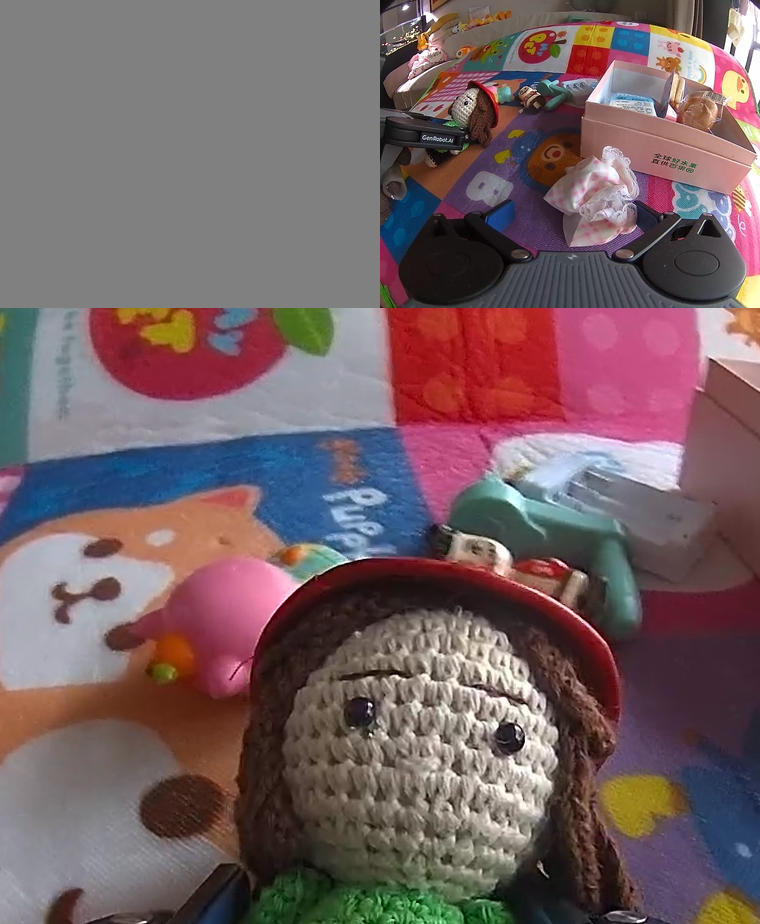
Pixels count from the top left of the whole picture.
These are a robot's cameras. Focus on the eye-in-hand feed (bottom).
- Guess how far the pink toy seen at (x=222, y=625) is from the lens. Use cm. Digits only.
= 20.3
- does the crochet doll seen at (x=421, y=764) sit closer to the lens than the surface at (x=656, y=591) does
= Yes
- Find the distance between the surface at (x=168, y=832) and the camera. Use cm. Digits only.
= 18.1
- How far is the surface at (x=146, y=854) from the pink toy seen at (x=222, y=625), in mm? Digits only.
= 65
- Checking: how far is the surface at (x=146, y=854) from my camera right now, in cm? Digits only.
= 17.5
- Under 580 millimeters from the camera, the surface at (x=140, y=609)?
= Yes
